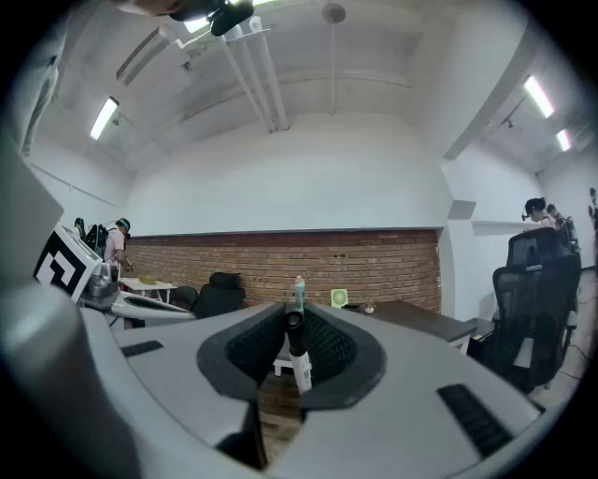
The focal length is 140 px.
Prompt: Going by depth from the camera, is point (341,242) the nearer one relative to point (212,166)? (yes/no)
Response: Yes

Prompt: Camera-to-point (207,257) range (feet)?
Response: Along the camera's viewing axis, point (207,257) is 4.9 ft out.

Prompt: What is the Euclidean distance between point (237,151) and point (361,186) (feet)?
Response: The distance from point (237,151) to point (361,186) is 5.2 ft.

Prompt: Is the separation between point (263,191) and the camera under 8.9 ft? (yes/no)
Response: Yes

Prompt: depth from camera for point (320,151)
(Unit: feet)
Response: Seen from the camera, point (320,151) lies at a depth of 4.7 ft.

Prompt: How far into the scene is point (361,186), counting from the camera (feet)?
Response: The camera is separated from point (361,186) by 4.2 ft.

